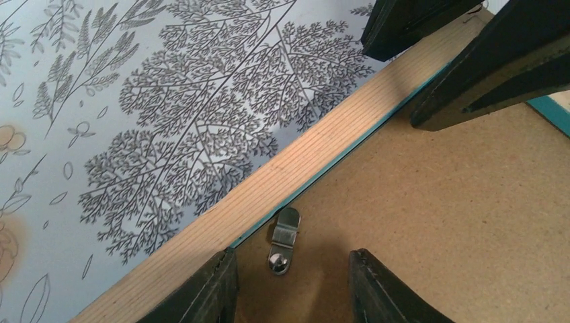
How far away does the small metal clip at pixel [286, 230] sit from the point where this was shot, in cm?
10.1 cm from the camera.
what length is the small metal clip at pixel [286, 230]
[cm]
About 2.3 cm.
